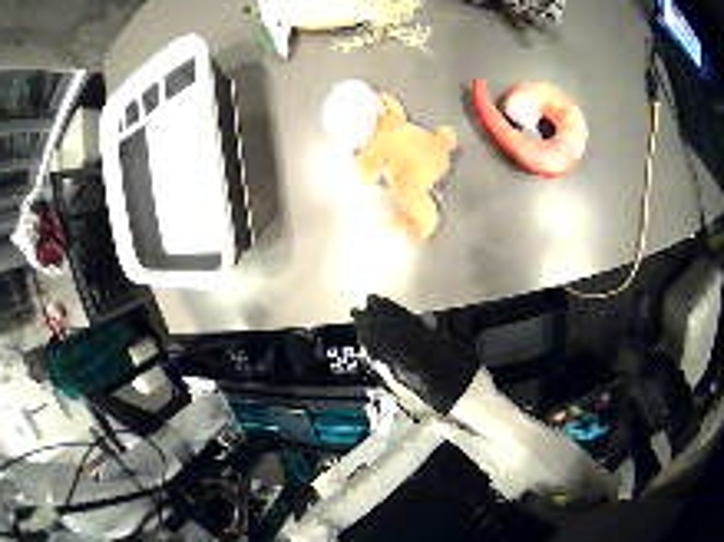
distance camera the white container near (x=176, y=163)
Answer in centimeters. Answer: 37.0 centimeters
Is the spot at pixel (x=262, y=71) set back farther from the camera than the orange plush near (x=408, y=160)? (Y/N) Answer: Y
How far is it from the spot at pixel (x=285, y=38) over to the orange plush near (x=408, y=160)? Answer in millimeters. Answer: 275 millimeters
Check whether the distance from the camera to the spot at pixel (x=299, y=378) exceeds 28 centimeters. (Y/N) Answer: Y
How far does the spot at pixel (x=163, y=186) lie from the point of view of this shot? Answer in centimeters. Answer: 38.8 centimeters
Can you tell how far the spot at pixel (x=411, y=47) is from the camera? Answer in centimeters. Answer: 26.9 centimeters
